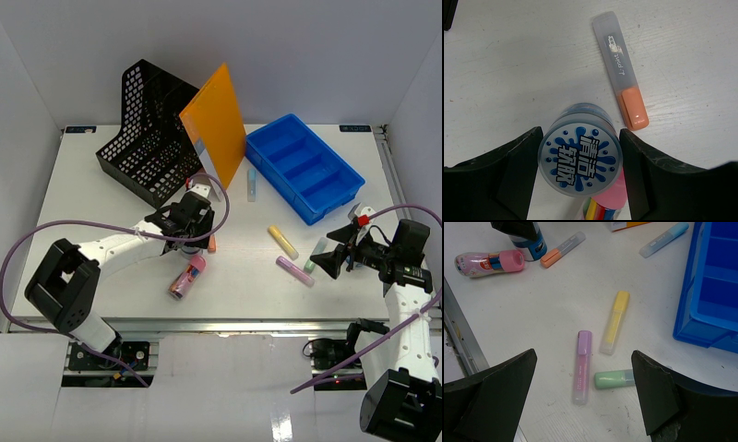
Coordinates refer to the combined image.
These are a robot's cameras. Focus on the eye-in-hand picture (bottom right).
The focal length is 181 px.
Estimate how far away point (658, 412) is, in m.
0.093
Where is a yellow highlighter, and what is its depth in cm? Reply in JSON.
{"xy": [614, 320], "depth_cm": 30.5}
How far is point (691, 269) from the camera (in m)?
0.305
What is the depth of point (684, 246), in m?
0.370
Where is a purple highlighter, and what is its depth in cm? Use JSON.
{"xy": [583, 366], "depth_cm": 28.1}
